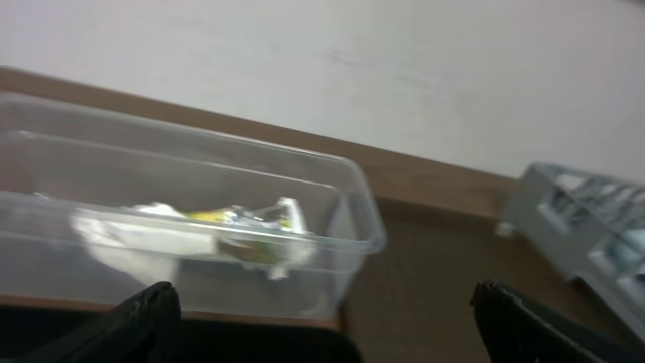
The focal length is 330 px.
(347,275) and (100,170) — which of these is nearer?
(347,275)

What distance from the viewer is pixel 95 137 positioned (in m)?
0.29

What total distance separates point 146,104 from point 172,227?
0.42m

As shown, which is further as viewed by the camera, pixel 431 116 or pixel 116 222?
pixel 431 116

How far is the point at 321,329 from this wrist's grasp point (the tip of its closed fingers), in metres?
0.19

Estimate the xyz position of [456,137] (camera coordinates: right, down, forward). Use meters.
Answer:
(0.258, -0.087, 0.645)

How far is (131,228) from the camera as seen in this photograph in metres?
0.20

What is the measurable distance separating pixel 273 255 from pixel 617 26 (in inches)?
27.99

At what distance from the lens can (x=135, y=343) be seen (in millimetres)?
75

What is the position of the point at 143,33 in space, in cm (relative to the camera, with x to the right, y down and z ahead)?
(-28.8, -23.5, 51.5)

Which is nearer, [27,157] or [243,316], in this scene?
[243,316]

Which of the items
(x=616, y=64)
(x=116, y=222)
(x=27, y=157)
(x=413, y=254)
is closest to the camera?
(x=116, y=222)

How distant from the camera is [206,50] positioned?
53.4cm

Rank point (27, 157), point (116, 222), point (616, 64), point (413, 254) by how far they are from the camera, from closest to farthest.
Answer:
1. point (116, 222)
2. point (27, 157)
3. point (413, 254)
4. point (616, 64)

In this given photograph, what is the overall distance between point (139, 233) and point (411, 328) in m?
0.24

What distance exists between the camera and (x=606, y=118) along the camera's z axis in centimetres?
64.7

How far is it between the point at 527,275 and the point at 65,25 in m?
0.76

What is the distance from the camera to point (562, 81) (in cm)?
60.1

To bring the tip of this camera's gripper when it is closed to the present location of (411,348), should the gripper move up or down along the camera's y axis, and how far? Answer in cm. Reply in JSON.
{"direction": "down", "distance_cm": 10.9}

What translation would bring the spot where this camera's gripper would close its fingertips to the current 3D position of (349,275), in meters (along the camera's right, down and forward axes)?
(0.019, 0.037, 0.153)

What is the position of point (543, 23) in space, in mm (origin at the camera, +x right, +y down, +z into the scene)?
(371, -268, 550)

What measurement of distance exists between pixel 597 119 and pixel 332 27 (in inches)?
22.00

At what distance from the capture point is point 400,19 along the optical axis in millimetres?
531

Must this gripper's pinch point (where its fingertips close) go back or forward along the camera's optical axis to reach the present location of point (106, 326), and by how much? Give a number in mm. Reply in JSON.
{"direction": "back", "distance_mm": 29}

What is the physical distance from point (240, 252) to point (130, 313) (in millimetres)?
149

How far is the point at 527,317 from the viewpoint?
0.07 m

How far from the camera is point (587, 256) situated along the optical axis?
39.3 centimetres
